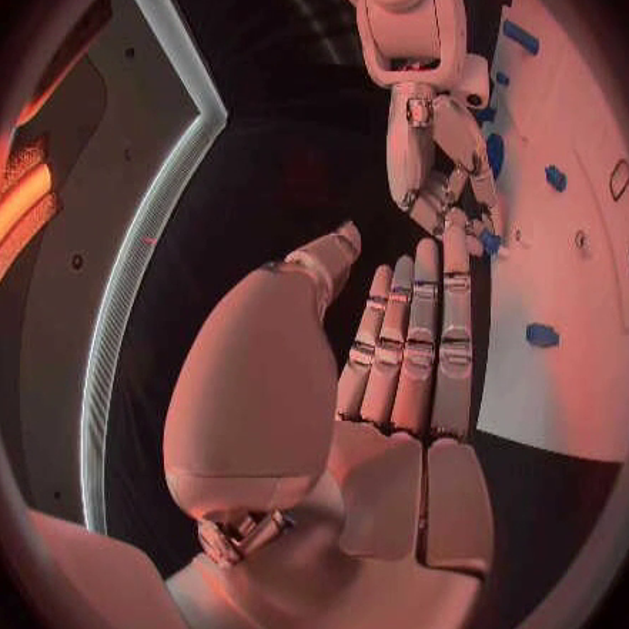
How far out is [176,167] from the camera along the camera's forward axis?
102.5 centimetres

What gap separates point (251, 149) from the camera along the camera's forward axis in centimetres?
104.3

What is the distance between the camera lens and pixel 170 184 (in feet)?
3.27

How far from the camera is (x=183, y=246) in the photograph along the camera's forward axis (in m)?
0.91

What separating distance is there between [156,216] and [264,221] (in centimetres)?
82.2

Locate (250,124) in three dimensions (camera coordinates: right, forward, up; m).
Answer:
(-0.514, 1.175, 1.182)

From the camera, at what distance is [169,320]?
0.80 metres

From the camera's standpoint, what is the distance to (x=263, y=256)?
757 millimetres

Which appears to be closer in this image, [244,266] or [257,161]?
[244,266]

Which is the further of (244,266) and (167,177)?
(167,177)

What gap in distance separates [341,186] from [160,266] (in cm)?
107.3

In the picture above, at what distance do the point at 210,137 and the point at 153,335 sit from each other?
1.41 meters

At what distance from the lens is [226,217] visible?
894mm

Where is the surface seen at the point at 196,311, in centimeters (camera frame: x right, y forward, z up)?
(-52.9, 76.9, 0.7)

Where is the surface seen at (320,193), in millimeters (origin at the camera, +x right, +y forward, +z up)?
(22, 759, 415)

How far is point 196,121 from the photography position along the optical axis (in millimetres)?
1150

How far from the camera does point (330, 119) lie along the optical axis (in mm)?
883

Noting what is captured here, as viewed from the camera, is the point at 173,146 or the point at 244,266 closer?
the point at 244,266

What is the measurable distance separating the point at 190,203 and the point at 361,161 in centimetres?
106.3

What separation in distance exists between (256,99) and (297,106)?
59.3cm

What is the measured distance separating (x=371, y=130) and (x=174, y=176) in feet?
4.29
